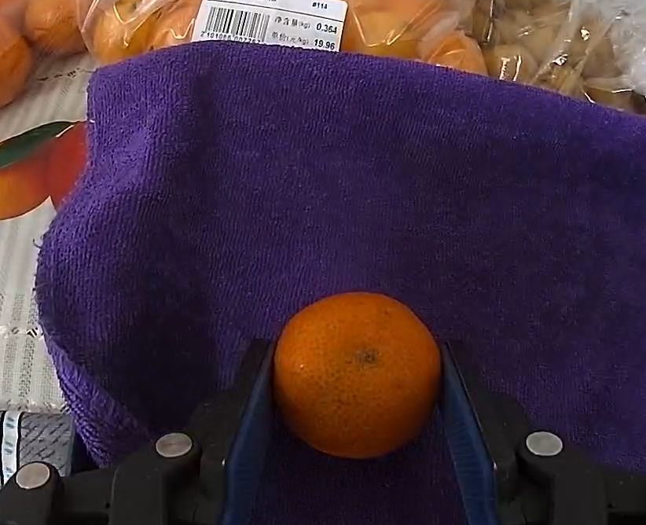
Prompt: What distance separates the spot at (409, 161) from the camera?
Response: 15.2 cm

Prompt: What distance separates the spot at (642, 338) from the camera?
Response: 14.0 cm

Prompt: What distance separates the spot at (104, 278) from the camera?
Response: 10.2 cm

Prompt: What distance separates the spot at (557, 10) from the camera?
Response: 17.0 cm

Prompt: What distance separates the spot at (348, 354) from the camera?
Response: 10.1 cm

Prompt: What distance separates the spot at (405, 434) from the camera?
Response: 10.2 cm

